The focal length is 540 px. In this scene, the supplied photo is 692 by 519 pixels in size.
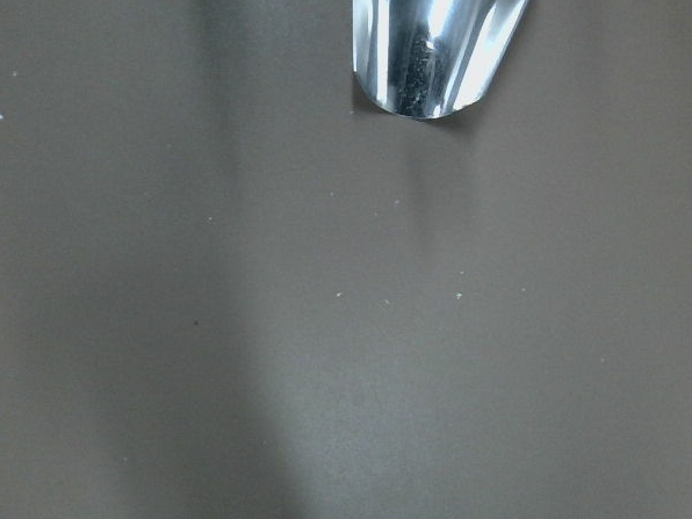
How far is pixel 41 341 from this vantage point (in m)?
0.294

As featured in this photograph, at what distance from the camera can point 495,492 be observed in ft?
1.033

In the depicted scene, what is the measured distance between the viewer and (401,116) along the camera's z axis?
292mm

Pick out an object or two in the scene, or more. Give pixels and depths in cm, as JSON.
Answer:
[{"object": "metal scoop", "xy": [441, 49], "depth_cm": 27.2}]

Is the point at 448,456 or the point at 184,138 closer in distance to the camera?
the point at 184,138

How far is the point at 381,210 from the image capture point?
0.296m

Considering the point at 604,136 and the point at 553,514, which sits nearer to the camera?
the point at 604,136

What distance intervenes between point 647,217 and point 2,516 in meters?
0.401

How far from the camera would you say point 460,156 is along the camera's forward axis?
0.295 metres

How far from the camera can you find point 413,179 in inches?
11.62

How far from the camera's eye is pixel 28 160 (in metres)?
0.284

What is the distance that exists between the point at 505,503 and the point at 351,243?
0.179m

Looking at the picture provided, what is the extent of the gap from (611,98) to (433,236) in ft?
0.409

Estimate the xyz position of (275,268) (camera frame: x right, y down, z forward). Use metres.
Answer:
(-0.039, 0.005, 0.296)

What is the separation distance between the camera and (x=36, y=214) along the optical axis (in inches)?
11.30

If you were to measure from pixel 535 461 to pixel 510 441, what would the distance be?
0.066 feet

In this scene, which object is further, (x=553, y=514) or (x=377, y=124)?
(x=553, y=514)

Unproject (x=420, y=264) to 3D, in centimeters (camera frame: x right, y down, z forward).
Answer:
(4.2, 0.3, 30.0)
